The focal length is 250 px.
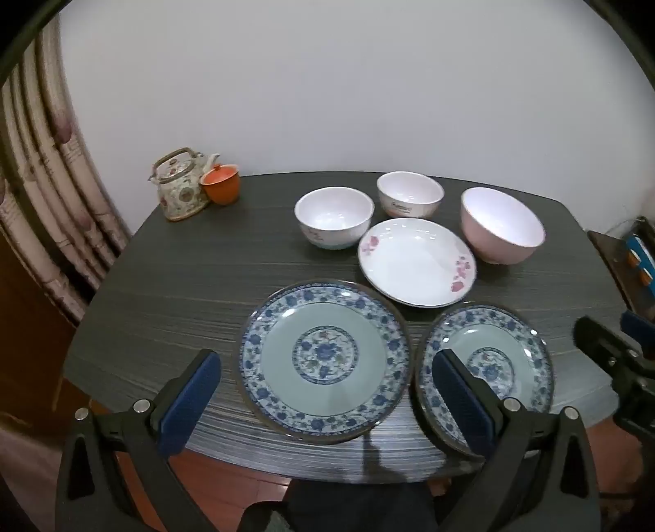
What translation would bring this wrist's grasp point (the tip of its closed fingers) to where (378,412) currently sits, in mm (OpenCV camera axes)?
(48, 93, 85)

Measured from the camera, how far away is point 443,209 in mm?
451

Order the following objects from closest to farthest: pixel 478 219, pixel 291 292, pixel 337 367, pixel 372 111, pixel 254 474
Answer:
pixel 337 367 < pixel 291 292 < pixel 478 219 < pixel 372 111 < pixel 254 474

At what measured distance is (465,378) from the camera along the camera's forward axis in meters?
0.078

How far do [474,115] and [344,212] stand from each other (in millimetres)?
389

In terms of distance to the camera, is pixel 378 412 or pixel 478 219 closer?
pixel 378 412

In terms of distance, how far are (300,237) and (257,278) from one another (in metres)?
0.105

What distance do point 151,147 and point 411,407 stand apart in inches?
32.50

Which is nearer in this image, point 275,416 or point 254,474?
point 275,416

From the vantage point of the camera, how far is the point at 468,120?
0.418m

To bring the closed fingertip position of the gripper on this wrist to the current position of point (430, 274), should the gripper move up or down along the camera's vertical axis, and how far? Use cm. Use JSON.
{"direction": "up", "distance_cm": 4.0}

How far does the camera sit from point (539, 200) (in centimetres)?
49.1

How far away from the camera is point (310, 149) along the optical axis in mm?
531

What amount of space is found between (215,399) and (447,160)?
2.078 ft

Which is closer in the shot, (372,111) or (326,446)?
(326,446)

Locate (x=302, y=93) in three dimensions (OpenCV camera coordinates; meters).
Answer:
(-0.052, -0.389, 0.431)

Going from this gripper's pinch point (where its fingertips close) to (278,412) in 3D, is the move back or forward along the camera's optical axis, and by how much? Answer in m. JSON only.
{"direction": "forward", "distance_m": 0.092}

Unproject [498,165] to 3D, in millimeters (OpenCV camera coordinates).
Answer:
(422, -278, 478)

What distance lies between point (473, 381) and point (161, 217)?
0.658 meters

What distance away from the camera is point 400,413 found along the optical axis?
229 mm

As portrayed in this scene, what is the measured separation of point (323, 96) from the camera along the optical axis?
1.424 feet

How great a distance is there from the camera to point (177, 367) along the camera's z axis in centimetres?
27.2

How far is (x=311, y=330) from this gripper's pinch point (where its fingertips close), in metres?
0.165

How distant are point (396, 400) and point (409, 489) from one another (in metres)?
0.104

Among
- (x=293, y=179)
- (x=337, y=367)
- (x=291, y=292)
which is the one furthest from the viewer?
(x=293, y=179)

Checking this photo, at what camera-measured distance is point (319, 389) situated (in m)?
0.246

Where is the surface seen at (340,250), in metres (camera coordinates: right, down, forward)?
(0.020, -0.042, 0.389)
